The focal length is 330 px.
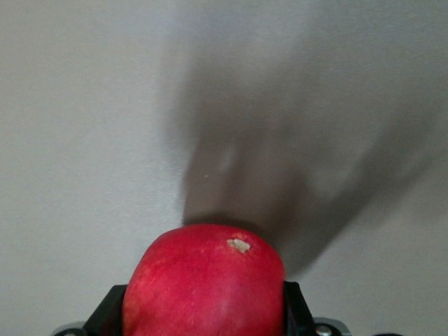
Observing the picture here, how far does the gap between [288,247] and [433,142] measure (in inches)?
3.15

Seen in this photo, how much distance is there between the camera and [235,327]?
0.11 meters

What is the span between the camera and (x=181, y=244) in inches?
5.19

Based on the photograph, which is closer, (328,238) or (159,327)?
(159,327)

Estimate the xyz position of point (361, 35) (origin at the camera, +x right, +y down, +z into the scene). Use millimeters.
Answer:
(51, -49, 122)

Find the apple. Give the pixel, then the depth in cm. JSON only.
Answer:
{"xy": [204, 307], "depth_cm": 11.5}

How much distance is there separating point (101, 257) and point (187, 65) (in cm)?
12.5

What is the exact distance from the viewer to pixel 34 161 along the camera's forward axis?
179 mm

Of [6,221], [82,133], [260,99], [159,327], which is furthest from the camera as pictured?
[6,221]

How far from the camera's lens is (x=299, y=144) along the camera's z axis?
0.14 meters

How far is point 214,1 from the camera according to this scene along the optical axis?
0.422ft

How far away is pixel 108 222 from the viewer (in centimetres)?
18.5

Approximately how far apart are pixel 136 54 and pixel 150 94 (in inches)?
0.71

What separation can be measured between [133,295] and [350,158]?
10.5 centimetres

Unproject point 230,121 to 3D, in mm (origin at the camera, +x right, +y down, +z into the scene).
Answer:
(3, -20, 146)

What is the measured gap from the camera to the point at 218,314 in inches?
4.47

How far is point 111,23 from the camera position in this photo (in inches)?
5.55
